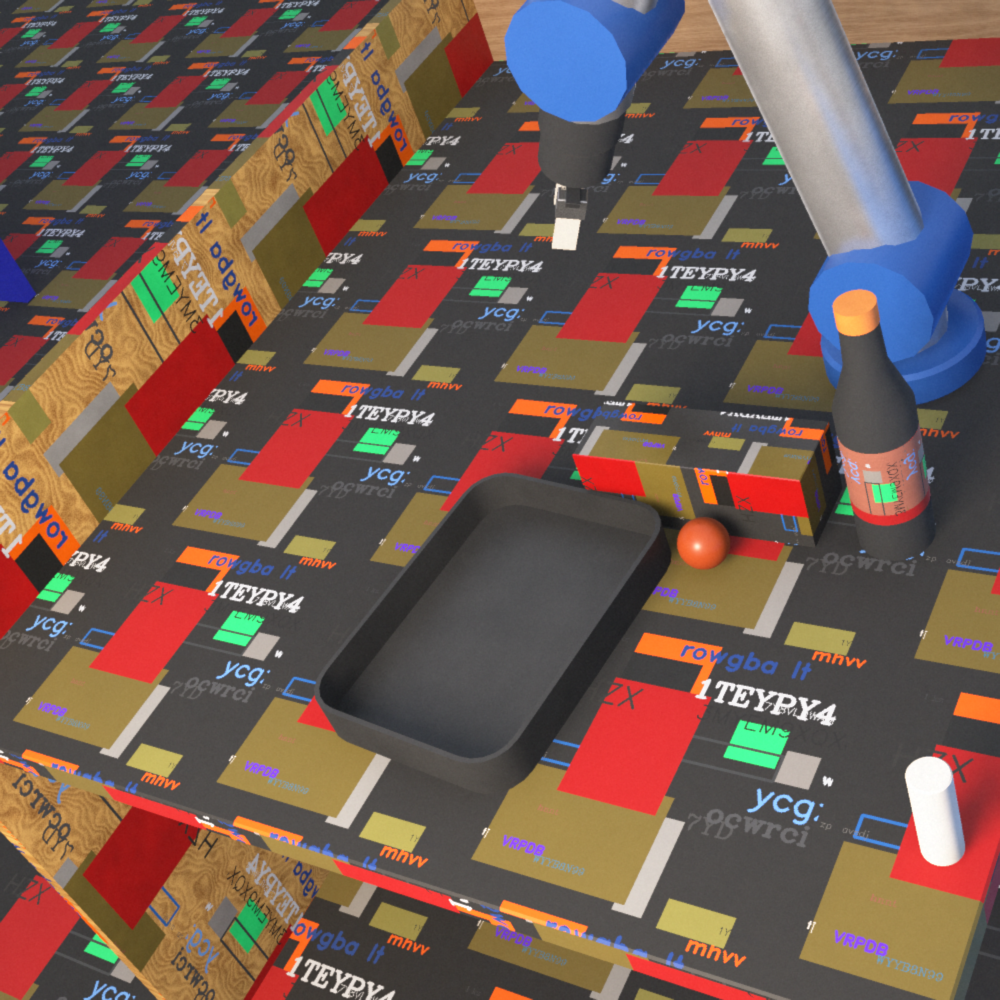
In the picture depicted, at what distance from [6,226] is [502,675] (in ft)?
9.664

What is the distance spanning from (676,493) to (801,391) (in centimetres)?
19.2

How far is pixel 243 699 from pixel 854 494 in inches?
21.26

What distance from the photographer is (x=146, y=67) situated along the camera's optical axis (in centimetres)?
419.7

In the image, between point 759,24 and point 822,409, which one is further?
point 822,409

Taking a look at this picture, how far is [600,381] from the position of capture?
4.640 ft

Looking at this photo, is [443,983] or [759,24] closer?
[759,24]

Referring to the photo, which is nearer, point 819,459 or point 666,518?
point 819,459

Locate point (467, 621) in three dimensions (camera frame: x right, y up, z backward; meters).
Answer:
(-0.027, -0.103, -1.229)

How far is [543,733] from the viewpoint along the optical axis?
3.604 feet

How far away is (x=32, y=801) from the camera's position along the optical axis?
147.1cm

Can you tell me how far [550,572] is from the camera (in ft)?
4.069

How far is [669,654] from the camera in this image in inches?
44.80

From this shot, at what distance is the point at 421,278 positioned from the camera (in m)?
1.653

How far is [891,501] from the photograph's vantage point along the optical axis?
43.00 inches

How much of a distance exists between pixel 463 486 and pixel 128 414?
0.393 m

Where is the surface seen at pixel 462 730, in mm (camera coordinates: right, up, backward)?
(-30, -181, -1143)
